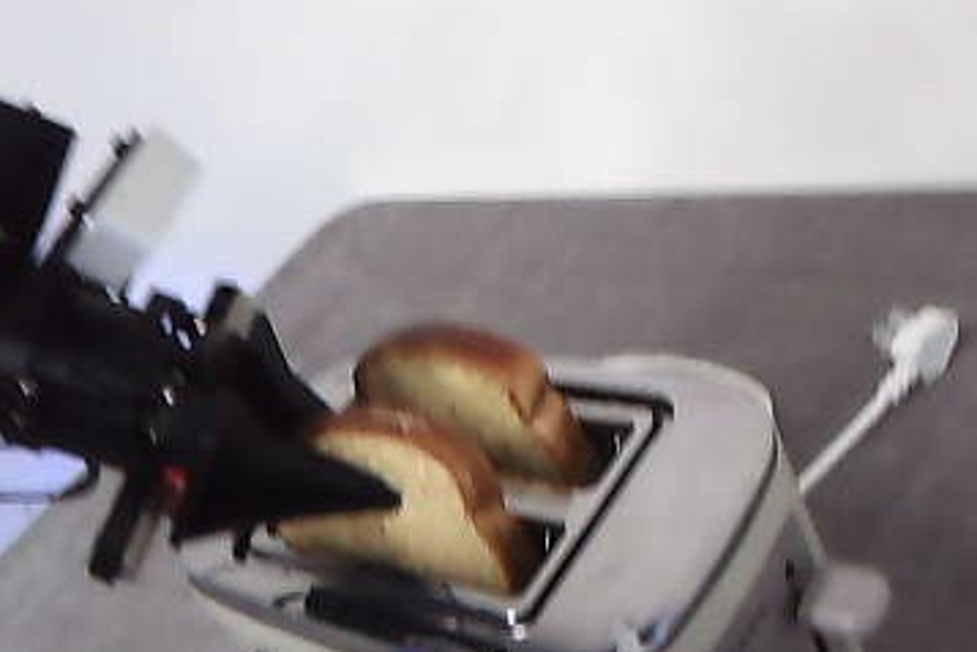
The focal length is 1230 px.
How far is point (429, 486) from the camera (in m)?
0.434
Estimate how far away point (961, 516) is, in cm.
60.1
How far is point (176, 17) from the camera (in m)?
1.098
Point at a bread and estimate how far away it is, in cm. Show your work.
Location: (478, 383)
Endpoints: (377, 341), (592, 449)
Size in the image = √((592 - 377)² + (449 - 341)²) = 241 px
True size ≈ 9.8 cm
Distance = focal length × true size / size in the image = 1230 × 9.8 / 241 = 50.0 cm
